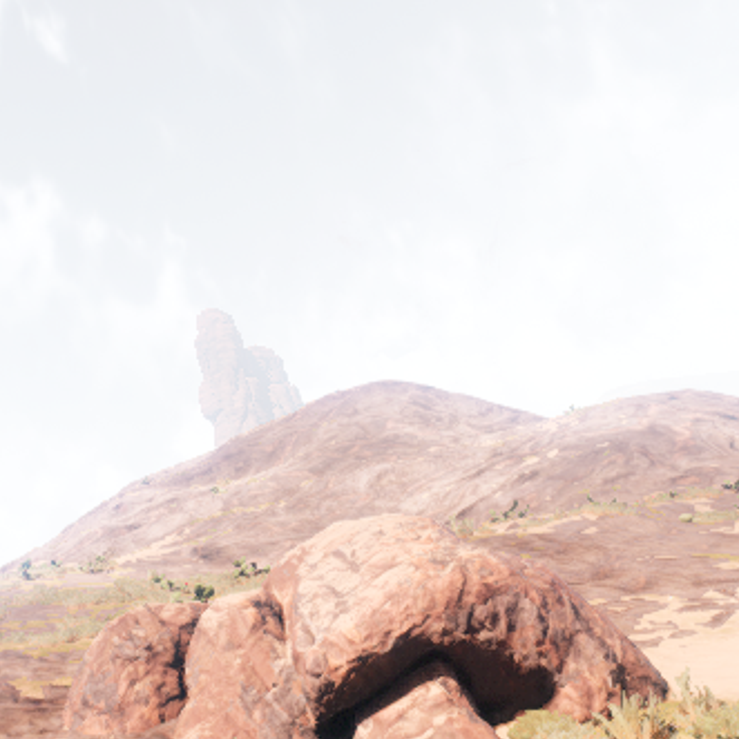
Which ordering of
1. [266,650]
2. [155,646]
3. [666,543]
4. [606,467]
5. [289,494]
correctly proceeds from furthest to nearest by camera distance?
[289,494] → [606,467] → [666,543] → [155,646] → [266,650]

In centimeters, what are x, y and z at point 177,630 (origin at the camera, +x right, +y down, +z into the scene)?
(-209, 287, 766)

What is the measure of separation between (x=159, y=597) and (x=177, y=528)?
59.3 feet

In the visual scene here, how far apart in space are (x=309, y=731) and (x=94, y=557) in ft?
55.0

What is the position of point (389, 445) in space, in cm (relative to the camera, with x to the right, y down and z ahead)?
(99, 414, 3735)

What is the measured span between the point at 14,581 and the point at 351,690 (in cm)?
1406

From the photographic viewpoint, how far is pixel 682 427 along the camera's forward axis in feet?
88.1

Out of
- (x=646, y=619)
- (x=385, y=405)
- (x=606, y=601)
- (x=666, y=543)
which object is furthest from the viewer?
(x=385, y=405)

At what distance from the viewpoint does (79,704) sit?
687cm

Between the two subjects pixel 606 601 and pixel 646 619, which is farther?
pixel 606 601

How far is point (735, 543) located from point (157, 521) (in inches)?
1006

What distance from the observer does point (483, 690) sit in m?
6.59

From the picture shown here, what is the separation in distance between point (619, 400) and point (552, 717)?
27969 millimetres

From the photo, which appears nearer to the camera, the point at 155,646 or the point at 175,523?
the point at 155,646

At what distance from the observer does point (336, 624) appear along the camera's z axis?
6503mm

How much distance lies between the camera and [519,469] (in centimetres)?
2712

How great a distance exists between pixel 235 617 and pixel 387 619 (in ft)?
5.68

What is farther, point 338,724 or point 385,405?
point 385,405

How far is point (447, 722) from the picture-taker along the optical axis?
19.1ft

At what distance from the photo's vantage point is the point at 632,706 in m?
5.60

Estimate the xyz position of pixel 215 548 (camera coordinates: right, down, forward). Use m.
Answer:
(-5.45, 6.38, 24.88)

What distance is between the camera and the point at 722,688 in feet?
21.4

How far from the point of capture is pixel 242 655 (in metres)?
6.81
